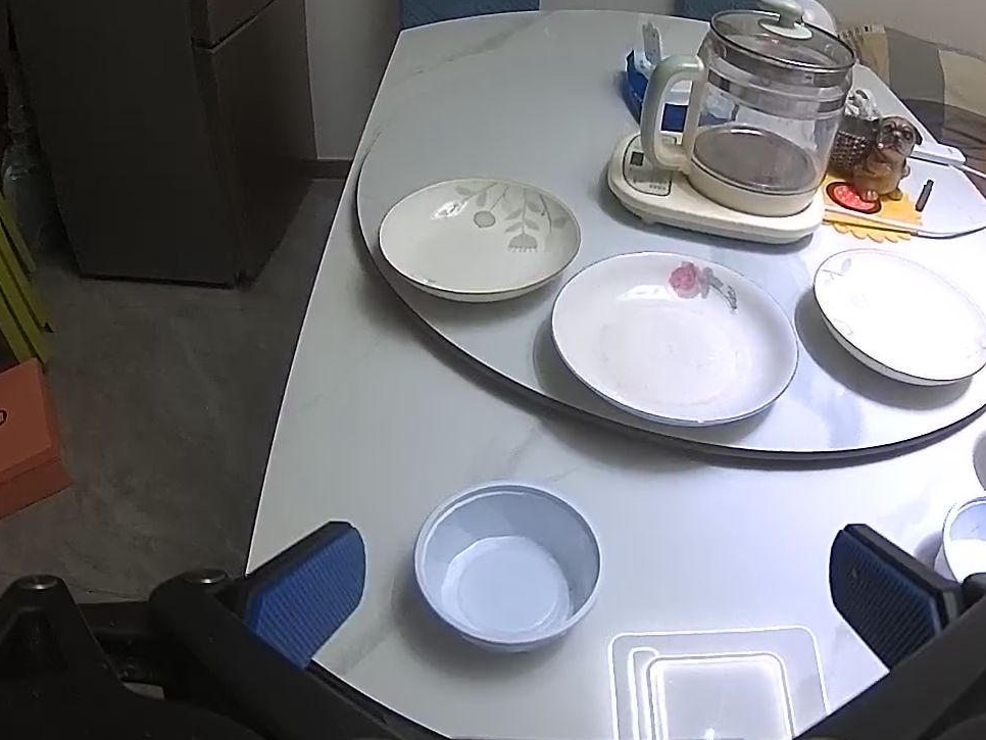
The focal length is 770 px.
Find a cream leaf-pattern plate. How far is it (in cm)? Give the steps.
Location: (479, 237)
Endpoints: (378, 240), (580, 240)
Size in pixels = 580 − 378 = 202 px
Physical size ≈ 19.6 cm
Distance = focal length × physical size / size in pixels = 770 × 19.6 / 202 = 74.7 cm
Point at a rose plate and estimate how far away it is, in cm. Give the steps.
Location: (673, 337)
Endpoints: (553, 304), (792, 377)
Size in pixels = √((792 − 553)² + (377 − 304)²) = 250 px
Physical size ≈ 20.7 cm
Distance = focal length × physical size / size in pixels = 770 × 20.7 / 250 = 63.8 cm
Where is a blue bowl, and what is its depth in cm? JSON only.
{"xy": [506, 579], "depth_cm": 52.3}
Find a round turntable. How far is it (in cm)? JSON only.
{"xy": [499, 82], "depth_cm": 108.9}
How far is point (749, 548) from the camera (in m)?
0.559
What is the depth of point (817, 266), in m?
0.800
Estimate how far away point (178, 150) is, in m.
1.564
